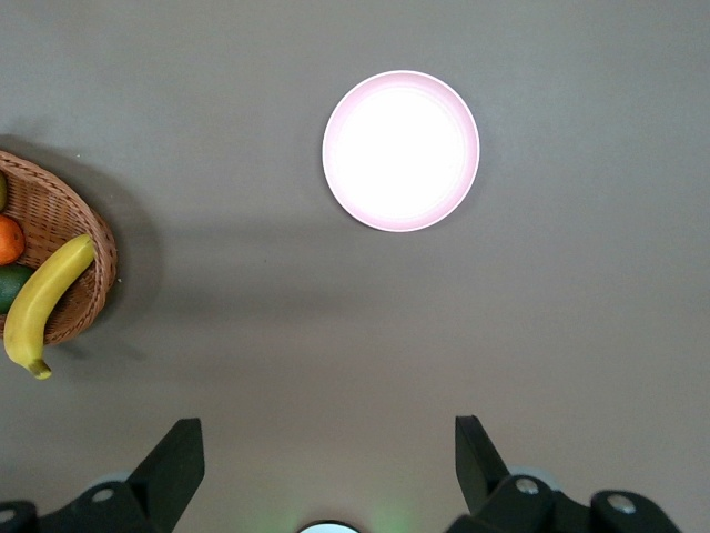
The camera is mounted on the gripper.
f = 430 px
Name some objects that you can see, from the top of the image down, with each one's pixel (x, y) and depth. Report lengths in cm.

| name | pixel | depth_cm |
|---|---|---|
| pink and white plate | [401, 151] | 55.0 |
| brown wicker basket | [49, 213] | 58.8 |
| orange fruit | [12, 241] | 56.3 |
| green fruit | [12, 278] | 56.5 |
| yellow banana | [27, 317] | 54.4 |

